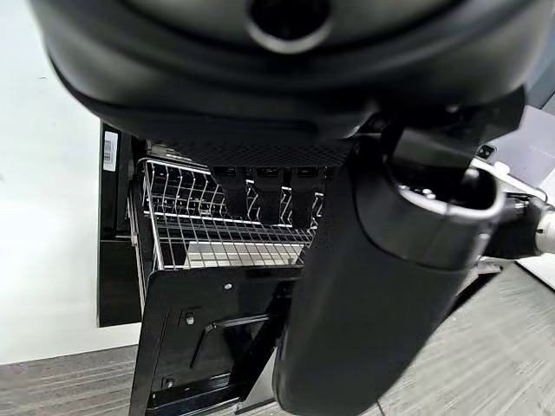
What's the depth to pixel (361,327) (cm)?

7.7

Straight-line distance, pixel (231,133) to pixel (306,136) (cm)?

1.8

camera to pixel (301,360) distance pls
(Unit: cm)

9.4

How much distance separates the camera from pixel (306,136) (cm)?

6.3

what depth is pixel (535,60) at
(Unit: cm)

4.7

